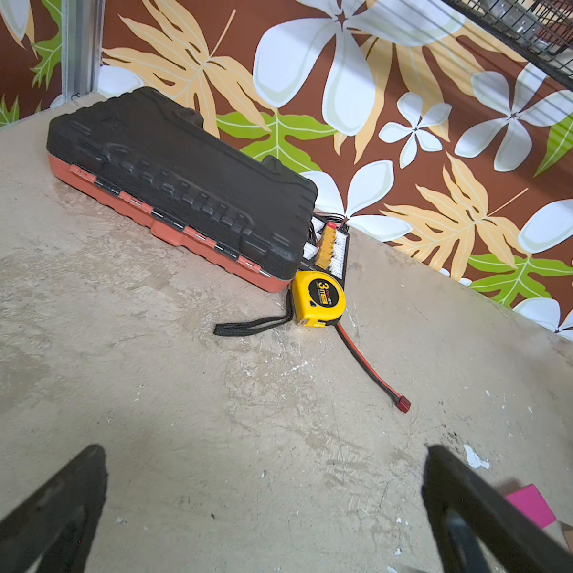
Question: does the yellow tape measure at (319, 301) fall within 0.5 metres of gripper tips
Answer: yes

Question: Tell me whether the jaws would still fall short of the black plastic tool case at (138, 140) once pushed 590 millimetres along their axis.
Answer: no

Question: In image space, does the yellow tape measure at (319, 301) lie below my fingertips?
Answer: no

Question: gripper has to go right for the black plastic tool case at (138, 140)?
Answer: no

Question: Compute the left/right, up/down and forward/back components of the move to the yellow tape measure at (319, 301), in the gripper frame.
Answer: 0.061 metres to the right, 0.079 metres down, 0.230 metres forward

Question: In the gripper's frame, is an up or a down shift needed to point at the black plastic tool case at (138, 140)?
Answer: up

